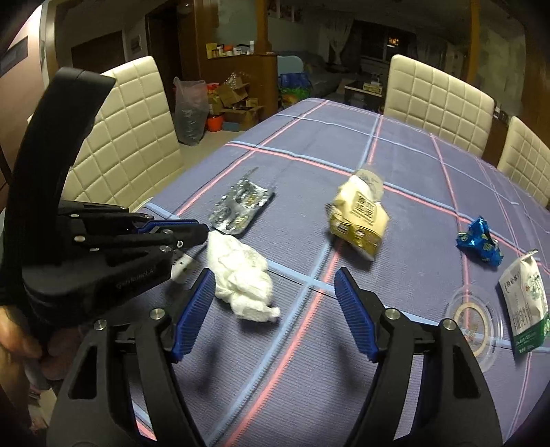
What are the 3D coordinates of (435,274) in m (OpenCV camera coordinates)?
(0.152, 0.051, 0.153)

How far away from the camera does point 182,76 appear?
2.293 m

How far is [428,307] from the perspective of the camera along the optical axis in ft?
0.434

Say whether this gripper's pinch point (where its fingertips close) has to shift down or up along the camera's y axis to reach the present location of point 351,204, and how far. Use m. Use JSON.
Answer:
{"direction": "up", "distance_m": 0.049}

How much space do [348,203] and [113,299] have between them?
167 millimetres

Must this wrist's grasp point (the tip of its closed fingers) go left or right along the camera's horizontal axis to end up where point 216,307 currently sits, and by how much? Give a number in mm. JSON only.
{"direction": "left", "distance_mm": 44}

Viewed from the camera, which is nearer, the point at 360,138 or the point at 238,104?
the point at 360,138

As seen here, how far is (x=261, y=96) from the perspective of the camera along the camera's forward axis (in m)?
2.013

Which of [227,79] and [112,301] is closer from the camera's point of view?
[112,301]

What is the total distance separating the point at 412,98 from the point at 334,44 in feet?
18.303

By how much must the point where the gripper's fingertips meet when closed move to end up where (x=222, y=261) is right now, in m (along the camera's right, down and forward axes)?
(-0.036, -0.009, 0.009)

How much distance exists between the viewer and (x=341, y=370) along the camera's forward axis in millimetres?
109

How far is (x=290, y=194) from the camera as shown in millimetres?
229

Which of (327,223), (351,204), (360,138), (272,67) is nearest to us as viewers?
(351,204)

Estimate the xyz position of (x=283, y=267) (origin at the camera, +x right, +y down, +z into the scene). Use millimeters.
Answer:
(7, 37, 167)

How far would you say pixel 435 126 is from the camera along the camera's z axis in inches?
18.60

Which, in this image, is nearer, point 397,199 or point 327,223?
point 327,223

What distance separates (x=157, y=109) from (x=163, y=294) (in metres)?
0.531

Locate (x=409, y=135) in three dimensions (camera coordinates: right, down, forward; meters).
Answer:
(0.305, -0.192, 0.380)

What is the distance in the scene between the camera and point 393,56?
16.29 inches

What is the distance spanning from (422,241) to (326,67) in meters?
5.747

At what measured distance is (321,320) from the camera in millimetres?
136

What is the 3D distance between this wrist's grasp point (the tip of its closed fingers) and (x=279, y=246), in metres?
0.055

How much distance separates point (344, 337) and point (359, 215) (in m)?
0.093

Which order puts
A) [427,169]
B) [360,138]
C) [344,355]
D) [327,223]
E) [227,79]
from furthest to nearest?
1. [227,79]
2. [360,138]
3. [427,169]
4. [327,223]
5. [344,355]

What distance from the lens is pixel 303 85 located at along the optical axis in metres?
2.202

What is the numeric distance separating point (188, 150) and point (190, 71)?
1.202m
